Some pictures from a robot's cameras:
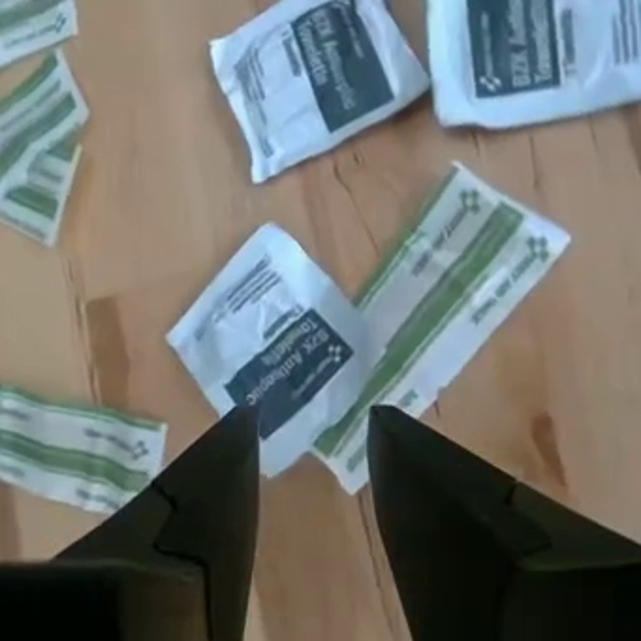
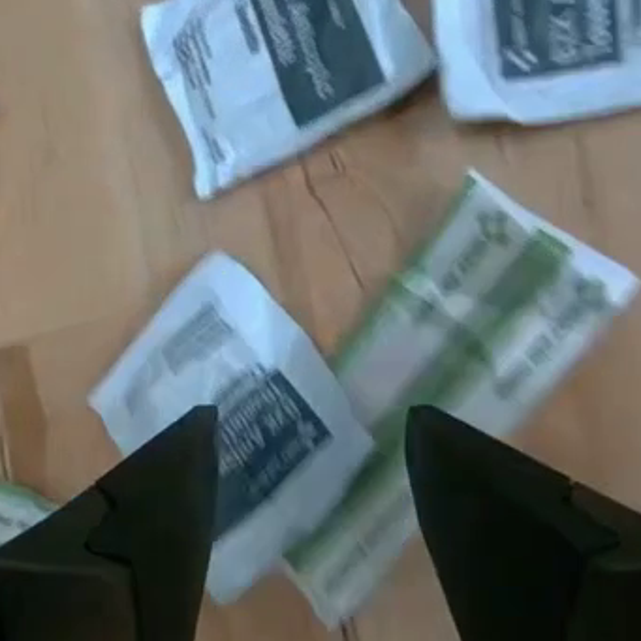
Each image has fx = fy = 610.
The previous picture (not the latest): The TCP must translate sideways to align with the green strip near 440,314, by 35 mm right.
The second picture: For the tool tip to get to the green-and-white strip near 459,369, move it 25 mm right, 9 mm up and 6 mm forward.
